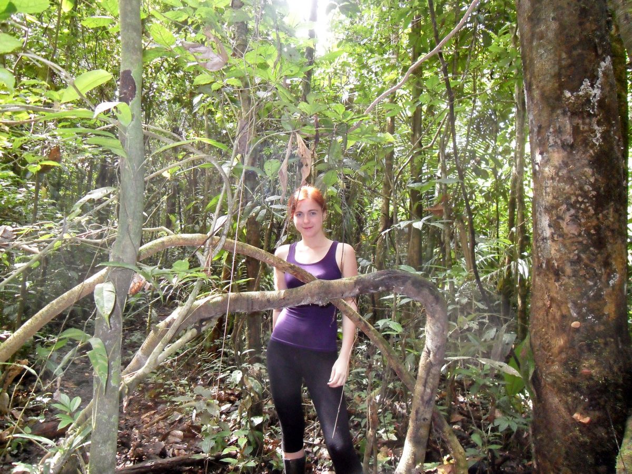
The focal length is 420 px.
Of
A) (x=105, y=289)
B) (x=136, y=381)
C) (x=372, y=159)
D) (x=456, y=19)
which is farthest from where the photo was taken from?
(x=372, y=159)

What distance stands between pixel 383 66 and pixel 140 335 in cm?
404

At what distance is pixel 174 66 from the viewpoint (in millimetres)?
4262

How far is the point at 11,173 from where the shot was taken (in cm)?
321

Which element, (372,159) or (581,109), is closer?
(581,109)

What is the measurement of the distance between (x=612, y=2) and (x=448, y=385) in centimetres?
211

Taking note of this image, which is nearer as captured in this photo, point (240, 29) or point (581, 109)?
point (581, 109)

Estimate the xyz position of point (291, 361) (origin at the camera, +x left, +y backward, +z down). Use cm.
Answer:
(13, -221, 64)

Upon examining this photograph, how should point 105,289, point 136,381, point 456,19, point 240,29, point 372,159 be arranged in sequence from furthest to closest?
point 372,159 → point 456,19 → point 240,29 → point 136,381 → point 105,289

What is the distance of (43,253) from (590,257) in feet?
5.38

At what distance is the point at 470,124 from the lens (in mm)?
2846

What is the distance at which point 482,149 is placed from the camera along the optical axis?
3596 millimetres

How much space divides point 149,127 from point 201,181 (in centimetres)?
571

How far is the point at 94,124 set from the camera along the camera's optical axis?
5.88 ft

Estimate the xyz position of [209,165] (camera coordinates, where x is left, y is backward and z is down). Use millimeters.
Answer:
(362, -1450, -244)

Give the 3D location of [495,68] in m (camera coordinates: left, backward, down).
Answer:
(-1.29, -3.07, -1.22)

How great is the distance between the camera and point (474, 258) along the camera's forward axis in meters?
2.26

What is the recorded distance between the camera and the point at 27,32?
4.46 feet

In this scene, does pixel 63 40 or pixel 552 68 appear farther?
pixel 63 40

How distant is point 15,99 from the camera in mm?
1532

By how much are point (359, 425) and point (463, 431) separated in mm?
676

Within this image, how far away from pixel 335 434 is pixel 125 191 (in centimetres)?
154

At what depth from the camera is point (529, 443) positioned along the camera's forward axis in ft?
7.48
